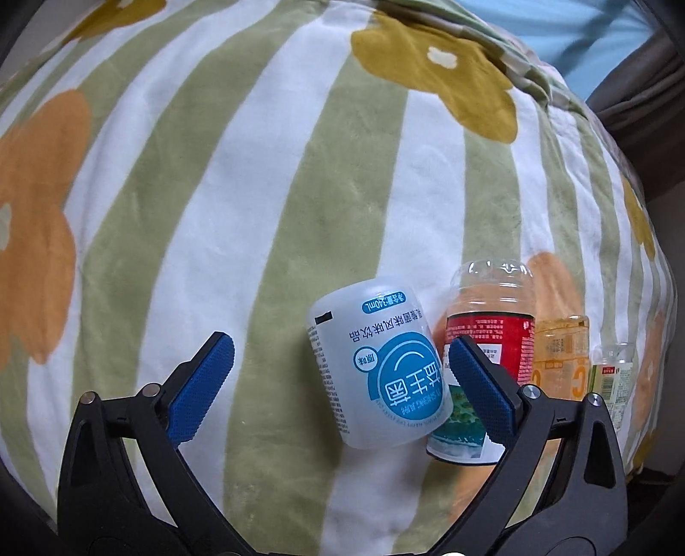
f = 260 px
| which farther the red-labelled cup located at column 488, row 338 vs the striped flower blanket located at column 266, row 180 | The striped flower blanket |
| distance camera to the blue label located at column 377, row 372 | 3.9 inches |
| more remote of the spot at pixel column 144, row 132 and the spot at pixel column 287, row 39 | The spot at pixel column 287, row 39 |
